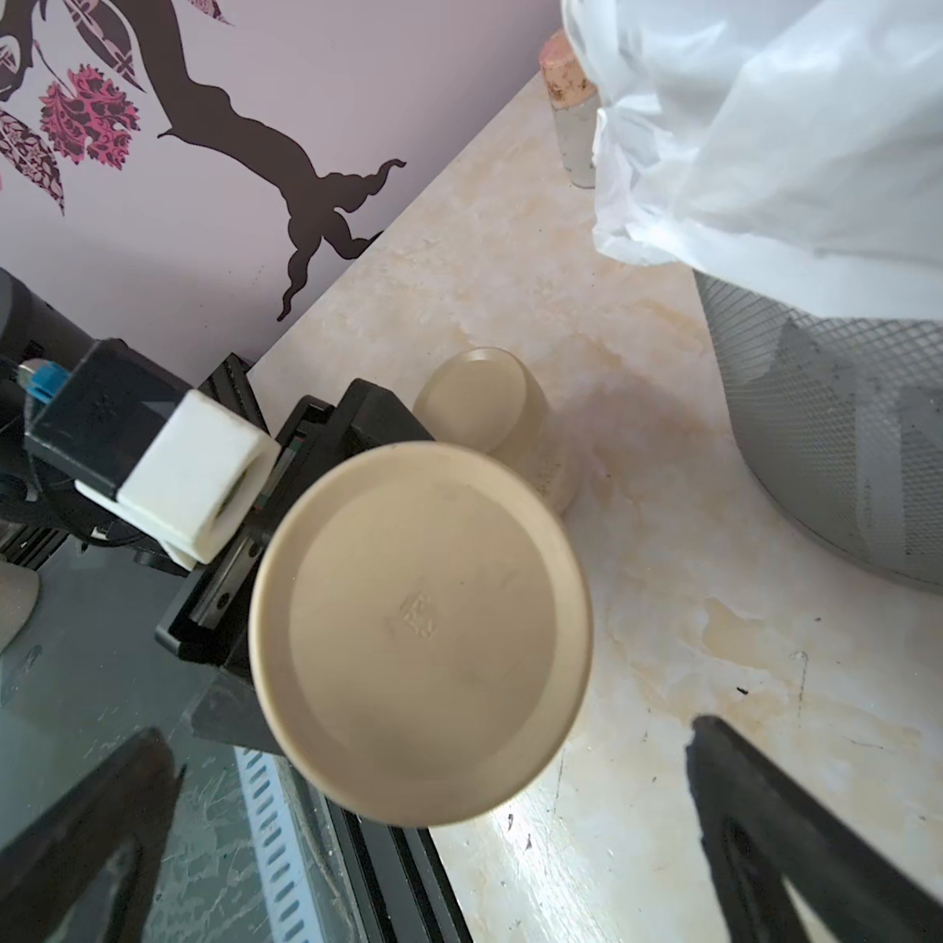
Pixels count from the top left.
[request] How far does the arm still need to advance before the fingertips are even with the beige lid seen at (420, 607)?
(A) 5.4 cm
(B) 3.6 cm
[reply] (B)
[request] How far left or right should I steer the arm to line up with the beige lid seen at (420, 607)?
[reply] Left by 0.3 cm.
